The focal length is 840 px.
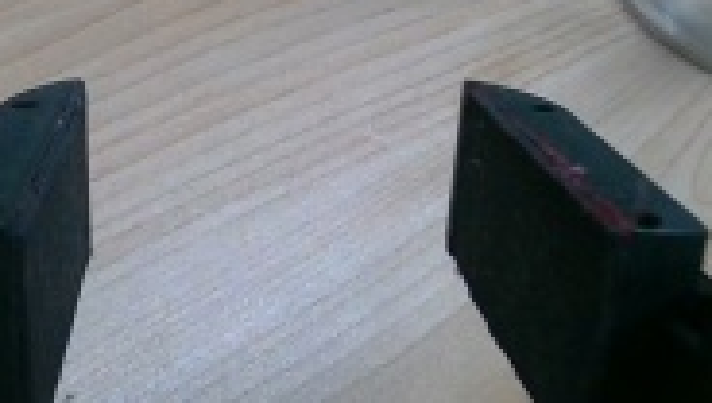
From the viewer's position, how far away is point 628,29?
242mm

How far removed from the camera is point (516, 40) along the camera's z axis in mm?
230

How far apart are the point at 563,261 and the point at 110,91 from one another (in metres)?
0.134

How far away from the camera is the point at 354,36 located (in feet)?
0.721

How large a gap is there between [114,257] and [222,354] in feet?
0.095

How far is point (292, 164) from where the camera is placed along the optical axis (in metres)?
0.186

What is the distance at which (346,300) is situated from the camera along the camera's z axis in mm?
167

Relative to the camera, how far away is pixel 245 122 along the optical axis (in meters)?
0.192

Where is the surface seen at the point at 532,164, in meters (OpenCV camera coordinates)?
(0.017, -0.004, 0.089)

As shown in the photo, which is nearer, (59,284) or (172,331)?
(59,284)

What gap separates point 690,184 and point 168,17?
129mm

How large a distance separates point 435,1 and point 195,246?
0.107 m

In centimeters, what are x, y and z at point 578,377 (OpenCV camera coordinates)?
(1.9, 1.5, 8.3)

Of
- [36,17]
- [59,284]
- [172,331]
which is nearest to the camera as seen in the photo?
[59,284]

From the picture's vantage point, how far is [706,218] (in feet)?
0.657

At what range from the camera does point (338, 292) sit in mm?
168

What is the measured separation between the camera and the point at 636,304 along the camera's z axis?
0.078 m

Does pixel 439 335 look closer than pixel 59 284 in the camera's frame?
No

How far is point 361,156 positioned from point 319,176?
0.012 metres

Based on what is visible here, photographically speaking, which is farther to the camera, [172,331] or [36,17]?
[36,17]

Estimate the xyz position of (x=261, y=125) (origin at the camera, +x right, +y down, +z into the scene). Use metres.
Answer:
(-0.022, -0.017, 0.192)

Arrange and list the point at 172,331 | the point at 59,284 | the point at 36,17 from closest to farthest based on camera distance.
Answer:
the point at 59,284, the point at 172,331, the point at 36,17
